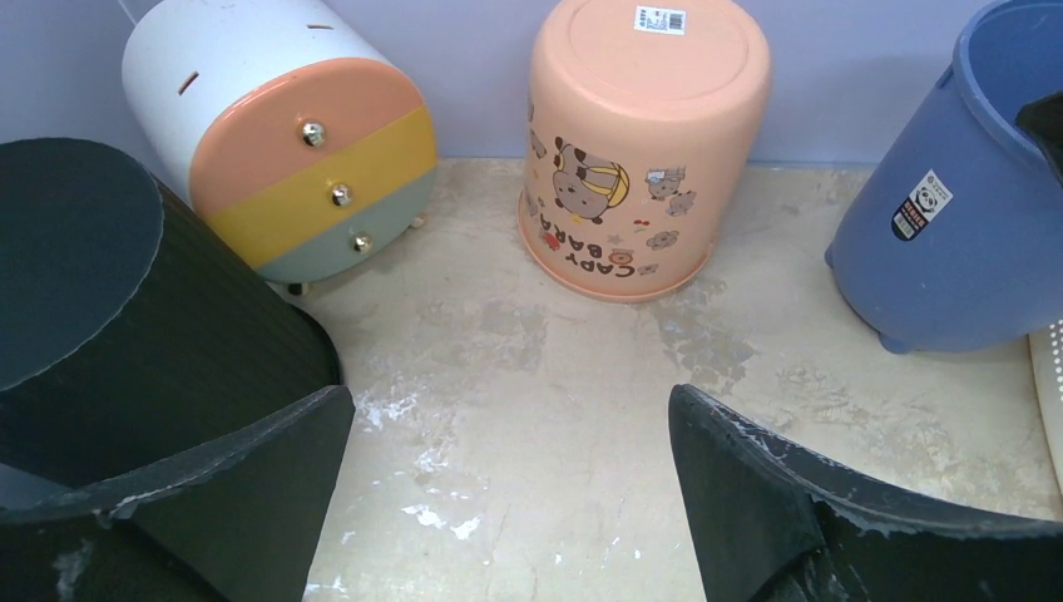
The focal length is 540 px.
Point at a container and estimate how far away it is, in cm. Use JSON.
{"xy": [651, 74], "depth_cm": 42.8}
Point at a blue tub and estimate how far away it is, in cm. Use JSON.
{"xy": [947, 247], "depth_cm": 44.8}
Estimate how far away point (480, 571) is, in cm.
47.6
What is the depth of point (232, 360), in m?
0.376
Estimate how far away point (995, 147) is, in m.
0.378
